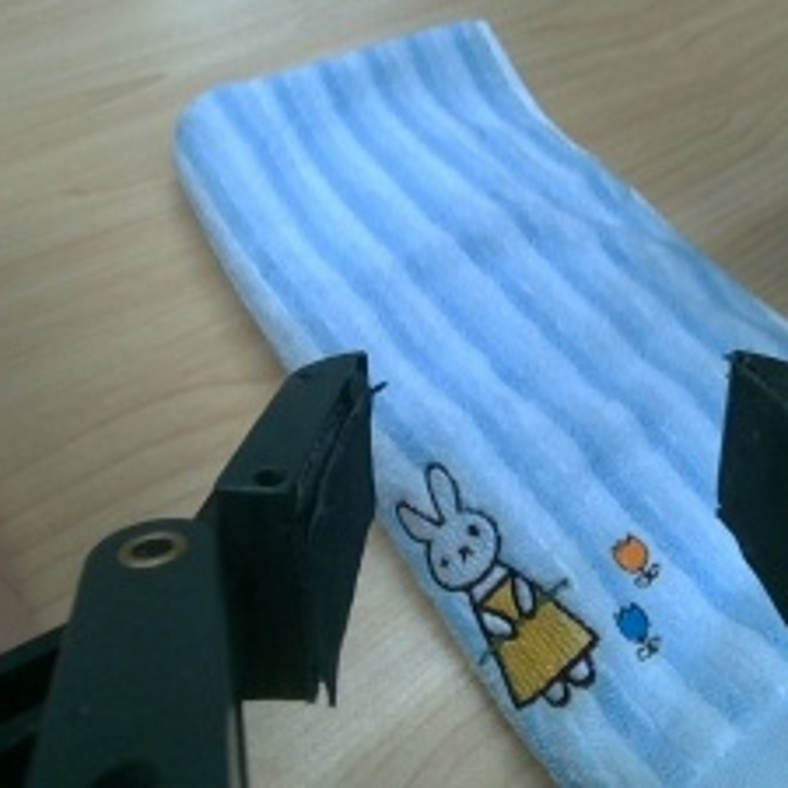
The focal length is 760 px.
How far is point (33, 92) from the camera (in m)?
0.295
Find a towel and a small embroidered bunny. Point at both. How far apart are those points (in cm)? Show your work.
Towel: pixel (436, 243), depth: about 23.2 cm
Small embroidered bunny: pixel (537, 639), depth: about 16.8 cm
Offset across the image: about 10.1 cm
Depth offset = 23.2 - 16.8 = 6.4 cm
Straight-line distance = sqrt(offset across the image^2 + depth offset^2) = sqrt(10.1^2 + 6.4^2) = 12.0 cm
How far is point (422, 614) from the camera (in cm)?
18.4
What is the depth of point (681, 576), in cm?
17.9
